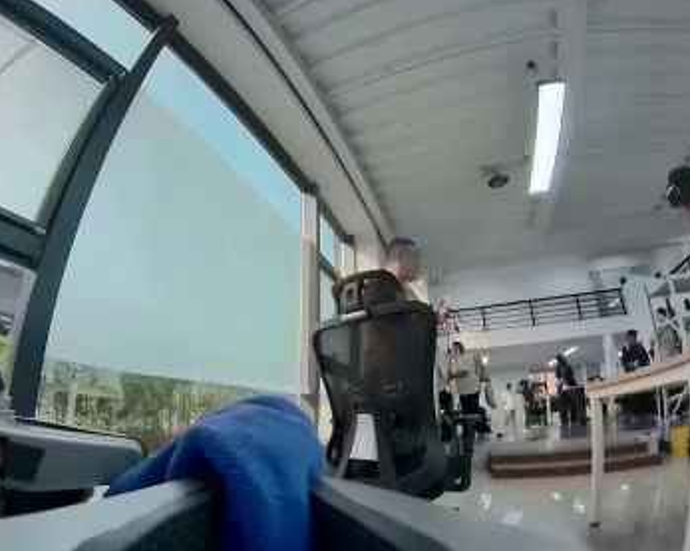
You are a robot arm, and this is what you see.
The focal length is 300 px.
Q1. The spot at pixel column 440, row 158 is how far from the camera (m)?
A1. Approx. 2.88 m

Q2. Estimate the distance between the camera and the spot at pixel column 108, row 440. I need it in m.
A2. Approx. 0.11 m

Q3. What is the distance between the spot at pixel column 108, row 440 and the spot at pixel column 4, row 359, measured point to point (m)?
A3. Approx. 0.81 m

